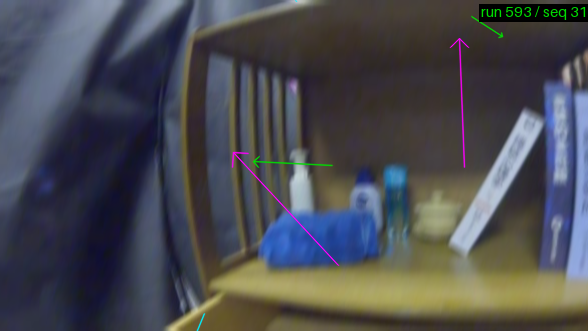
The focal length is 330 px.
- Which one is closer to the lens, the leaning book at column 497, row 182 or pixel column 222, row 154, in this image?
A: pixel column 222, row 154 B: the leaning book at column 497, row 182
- B
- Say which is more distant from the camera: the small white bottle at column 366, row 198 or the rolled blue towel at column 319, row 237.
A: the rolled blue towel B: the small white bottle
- B
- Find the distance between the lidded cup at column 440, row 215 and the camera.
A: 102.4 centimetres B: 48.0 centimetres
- B
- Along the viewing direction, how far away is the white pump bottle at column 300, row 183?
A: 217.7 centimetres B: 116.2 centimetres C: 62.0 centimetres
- C
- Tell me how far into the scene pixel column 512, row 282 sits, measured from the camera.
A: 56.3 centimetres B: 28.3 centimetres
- B
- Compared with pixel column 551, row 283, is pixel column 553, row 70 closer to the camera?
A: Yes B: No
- B
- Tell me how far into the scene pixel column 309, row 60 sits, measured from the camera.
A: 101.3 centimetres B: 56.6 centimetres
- B
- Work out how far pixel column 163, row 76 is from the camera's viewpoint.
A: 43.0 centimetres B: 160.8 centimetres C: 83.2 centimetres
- C
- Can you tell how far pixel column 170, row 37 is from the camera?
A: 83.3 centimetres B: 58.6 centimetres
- A
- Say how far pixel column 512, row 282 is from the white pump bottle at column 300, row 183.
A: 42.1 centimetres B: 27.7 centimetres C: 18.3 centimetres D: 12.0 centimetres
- A
